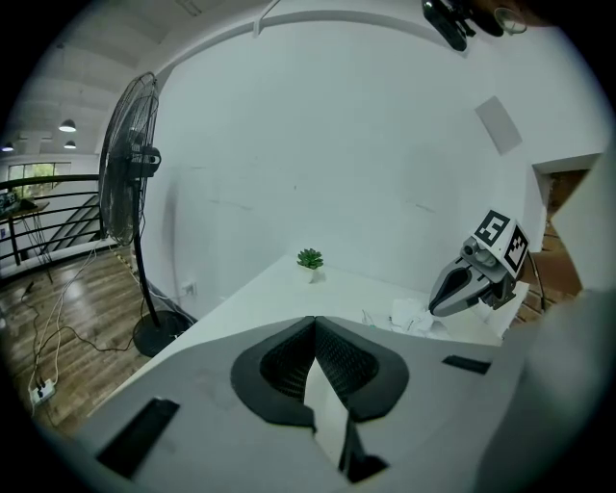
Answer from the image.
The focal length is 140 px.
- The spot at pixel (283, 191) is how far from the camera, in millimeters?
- 507 mm
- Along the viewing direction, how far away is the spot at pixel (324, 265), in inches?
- 20.8 in
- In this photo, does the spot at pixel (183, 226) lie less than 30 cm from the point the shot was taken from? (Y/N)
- N
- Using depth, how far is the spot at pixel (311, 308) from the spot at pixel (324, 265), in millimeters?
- 261 mm
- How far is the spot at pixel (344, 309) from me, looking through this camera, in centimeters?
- 29.9 cm
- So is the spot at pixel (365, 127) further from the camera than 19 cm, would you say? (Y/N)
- Y
